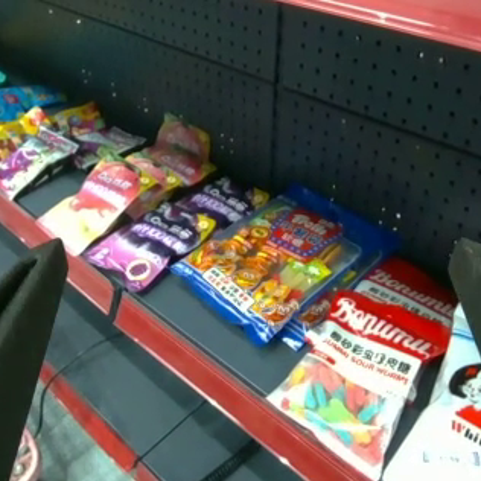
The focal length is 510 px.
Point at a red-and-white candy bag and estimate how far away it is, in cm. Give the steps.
Position in the image: (379, 343)
Opposite edges: (308, 352), (404, 400)
Size in the image = √((404 - 308)² + (400 - 352)²) = 107 px
Real size ≈ 10.3 cm
Distance from the camera = focal length × real size / size in the image = 510 × 10.3 / 107 = 49.1 cm
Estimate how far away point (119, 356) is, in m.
1.057
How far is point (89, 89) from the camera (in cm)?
100.1
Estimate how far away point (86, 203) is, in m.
0.735
